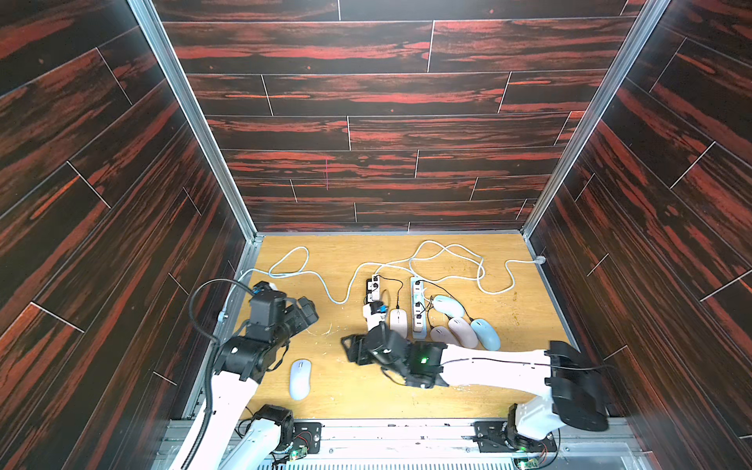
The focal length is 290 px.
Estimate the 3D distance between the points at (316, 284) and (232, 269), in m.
0.353
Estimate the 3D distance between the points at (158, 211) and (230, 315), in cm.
41.7
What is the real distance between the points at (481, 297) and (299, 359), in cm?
65.4
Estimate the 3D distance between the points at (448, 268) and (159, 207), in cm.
93.8
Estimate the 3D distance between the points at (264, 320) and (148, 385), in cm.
43.4
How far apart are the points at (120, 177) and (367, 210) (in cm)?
75.2
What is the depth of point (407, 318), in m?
0.959
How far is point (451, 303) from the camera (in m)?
0.976
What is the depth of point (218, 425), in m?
0.429
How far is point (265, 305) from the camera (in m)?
0.531
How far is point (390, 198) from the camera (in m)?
1.103
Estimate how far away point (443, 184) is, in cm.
106.1
